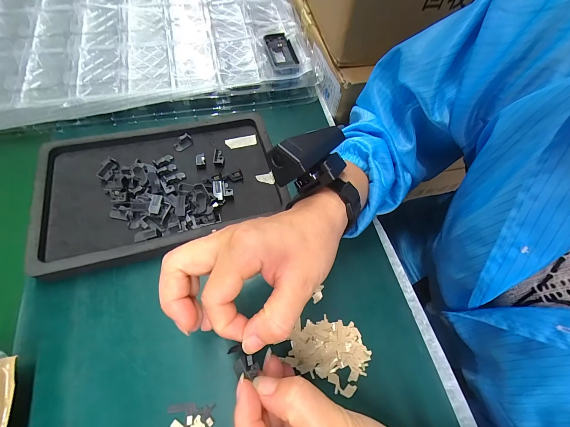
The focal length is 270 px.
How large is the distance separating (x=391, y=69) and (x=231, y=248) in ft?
0.77

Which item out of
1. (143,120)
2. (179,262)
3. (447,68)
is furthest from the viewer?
(143,120)

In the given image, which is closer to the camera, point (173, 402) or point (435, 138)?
point (173, 402)

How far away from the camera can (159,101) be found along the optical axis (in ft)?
1.07

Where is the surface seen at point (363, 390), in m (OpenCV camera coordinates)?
(0.067, 0.152, 0.229)

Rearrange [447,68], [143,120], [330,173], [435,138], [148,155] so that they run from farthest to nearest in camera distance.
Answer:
[143,120], [148,155], [435,138], [447,68], [330,173]

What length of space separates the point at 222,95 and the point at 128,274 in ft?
0.78

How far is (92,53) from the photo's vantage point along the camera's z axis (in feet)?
1.11

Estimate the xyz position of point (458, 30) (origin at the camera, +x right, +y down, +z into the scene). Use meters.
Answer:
(0.139, -0.146, 0.214)

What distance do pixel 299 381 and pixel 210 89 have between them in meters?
0.33

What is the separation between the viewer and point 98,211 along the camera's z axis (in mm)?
273

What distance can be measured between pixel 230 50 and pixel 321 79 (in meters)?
0.14

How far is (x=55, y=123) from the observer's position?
318 millimetres

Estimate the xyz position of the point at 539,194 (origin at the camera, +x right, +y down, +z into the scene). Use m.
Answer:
(0.154, -0.012, 0.162)

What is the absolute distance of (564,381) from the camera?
17.1 centimetres

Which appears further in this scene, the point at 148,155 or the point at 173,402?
the point at 148,155

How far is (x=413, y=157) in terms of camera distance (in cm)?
27.4

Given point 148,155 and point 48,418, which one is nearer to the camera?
point 48,418

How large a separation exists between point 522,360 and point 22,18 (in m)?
0.65

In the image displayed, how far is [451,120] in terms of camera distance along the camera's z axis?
0.791ft

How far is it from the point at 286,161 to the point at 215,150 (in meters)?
0.15

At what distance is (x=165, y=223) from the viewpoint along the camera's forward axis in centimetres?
27.1

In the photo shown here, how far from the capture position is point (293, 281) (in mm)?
163
